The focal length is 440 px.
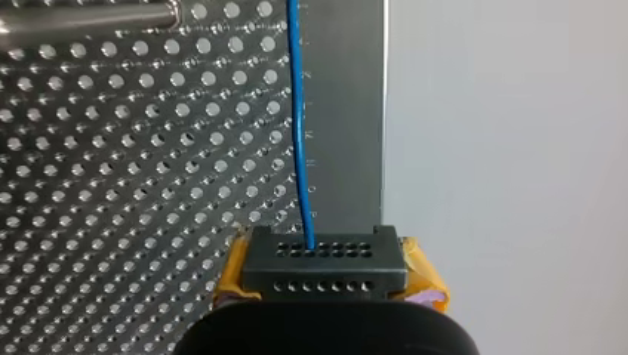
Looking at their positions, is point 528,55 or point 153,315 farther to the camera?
point 153,315

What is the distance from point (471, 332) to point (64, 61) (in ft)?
1.20

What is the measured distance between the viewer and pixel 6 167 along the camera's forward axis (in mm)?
315

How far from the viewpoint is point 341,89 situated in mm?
287

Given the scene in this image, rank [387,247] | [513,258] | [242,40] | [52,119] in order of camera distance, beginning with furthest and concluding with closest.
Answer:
[513,258]
[52,119]
[242,40]
[387,247]

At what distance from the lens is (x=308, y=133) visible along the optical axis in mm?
299

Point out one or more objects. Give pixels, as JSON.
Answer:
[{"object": "blue cable", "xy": [298, 133]}]

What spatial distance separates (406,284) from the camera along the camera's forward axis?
0.11 metres

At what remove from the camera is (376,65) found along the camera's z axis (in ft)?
0.92

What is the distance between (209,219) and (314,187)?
3.21 inches

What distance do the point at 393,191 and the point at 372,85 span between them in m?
0.08

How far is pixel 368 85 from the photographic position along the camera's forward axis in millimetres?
285

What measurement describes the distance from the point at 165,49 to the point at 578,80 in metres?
0.27

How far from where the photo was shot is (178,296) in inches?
14.08

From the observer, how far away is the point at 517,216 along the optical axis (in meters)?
0.33

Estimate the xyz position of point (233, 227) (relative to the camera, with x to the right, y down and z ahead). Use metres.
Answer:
(-0.061, 0.027, 0.329)

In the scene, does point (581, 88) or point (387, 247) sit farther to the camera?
point (581, 88)

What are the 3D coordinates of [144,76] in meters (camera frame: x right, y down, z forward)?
(-0.110, -0.073, 0.287)
